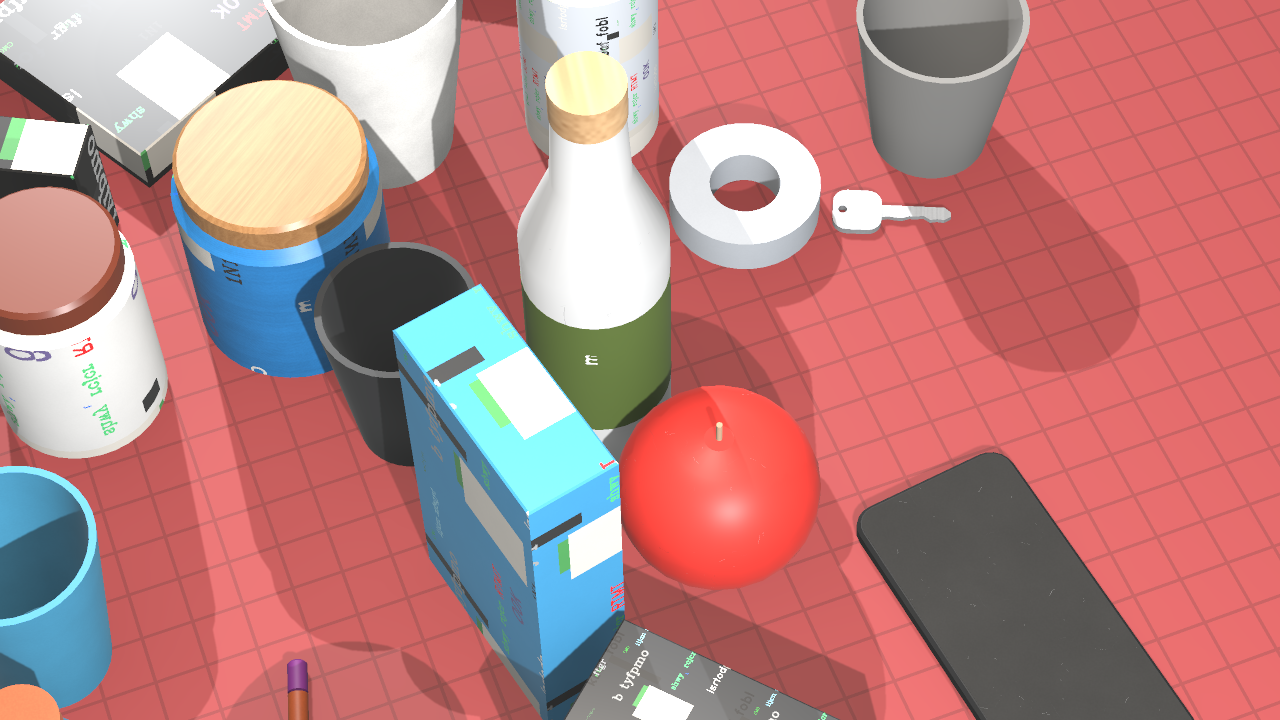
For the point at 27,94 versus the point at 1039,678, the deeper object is the point at 27,94.
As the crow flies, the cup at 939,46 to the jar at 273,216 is 33 centimeters.
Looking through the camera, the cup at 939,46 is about 124 centimeters away.
